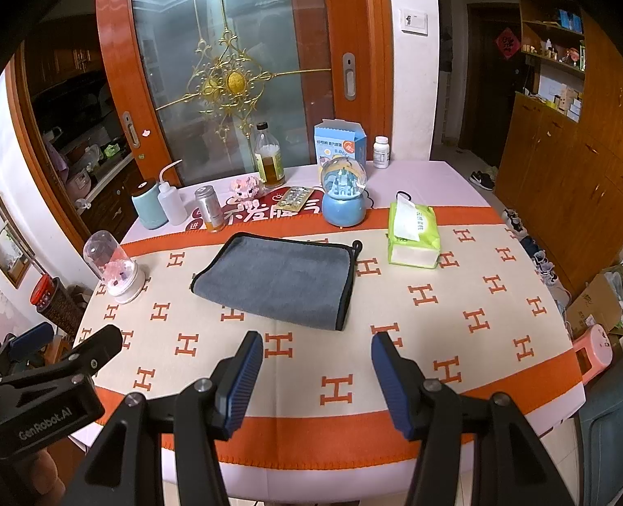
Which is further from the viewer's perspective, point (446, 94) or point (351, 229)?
point (446, 94)

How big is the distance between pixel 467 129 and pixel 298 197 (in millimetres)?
3199

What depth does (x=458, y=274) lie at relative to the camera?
43.8cm

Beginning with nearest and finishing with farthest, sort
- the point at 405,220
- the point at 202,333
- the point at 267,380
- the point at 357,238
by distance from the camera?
1. the point at 267,380
2. the point at 202,333
3. the point at 405,220
4. the point at 357,238

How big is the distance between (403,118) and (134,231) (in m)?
0.97

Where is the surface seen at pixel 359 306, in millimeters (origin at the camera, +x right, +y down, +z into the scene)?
(82, 91, 415)

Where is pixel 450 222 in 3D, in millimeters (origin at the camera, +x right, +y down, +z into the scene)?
(345, -81, 550)

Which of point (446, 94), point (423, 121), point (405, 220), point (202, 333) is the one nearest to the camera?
point (202, 333)

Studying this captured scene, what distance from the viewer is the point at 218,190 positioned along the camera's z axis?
0.77m

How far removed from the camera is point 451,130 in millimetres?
2738

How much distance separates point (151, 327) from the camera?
1.366 ft

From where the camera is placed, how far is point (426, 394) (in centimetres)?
7.1

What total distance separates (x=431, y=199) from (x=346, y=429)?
1.974 feet

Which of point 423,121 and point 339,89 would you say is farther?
point 423,121

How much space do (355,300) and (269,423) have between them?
25.0 cm

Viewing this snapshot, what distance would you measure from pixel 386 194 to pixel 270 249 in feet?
1.17

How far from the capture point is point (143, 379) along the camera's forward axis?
335 mm

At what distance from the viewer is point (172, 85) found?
60.9 cm

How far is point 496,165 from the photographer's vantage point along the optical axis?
2220 millimetres

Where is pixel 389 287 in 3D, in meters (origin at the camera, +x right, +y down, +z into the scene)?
(0.141, 0.061, 0.437)

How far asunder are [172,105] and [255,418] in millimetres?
927

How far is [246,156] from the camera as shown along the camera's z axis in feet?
2.81

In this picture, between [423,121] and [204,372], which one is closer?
[204,372]
